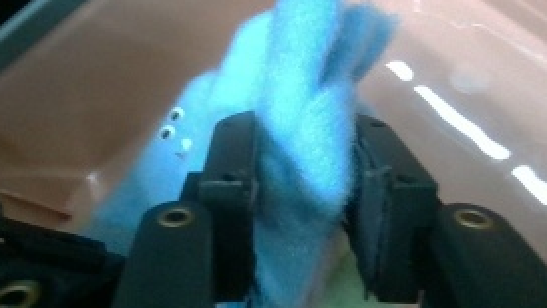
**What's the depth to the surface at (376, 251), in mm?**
Its depth is about 78 millimeters.

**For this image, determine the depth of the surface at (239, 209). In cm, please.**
Maybe 7.3 centimeters.

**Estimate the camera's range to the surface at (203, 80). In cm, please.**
Somewhere near 14.1 centimeters.

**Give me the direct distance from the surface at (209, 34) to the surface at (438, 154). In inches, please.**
approx 4.5 inches

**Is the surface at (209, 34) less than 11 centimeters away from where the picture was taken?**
no

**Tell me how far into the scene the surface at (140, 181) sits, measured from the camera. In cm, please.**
I'd estimate 12.5 centimeters.

